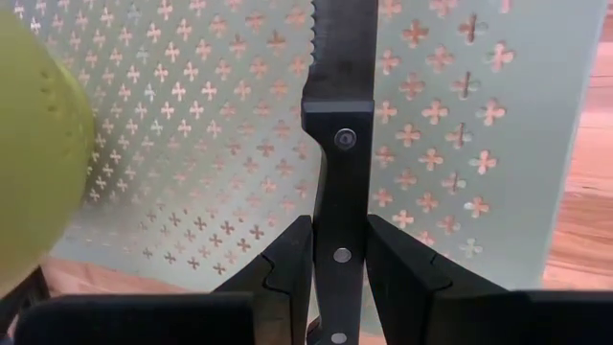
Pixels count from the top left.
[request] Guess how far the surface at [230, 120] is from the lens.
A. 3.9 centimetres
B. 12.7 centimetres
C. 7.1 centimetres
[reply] B. 12.7 centimetres
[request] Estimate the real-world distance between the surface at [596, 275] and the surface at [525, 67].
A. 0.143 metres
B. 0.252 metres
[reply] B. 0.252 metres
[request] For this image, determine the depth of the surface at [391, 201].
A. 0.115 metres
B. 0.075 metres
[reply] A. 0.115 metres
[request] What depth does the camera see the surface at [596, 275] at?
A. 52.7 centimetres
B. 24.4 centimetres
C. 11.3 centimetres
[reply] B. 24.4 centimetres
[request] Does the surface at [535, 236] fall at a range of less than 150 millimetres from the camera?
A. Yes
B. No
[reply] A. Yes
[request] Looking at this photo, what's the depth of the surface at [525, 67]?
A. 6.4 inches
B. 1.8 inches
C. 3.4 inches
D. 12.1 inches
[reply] C. 3.4 inches
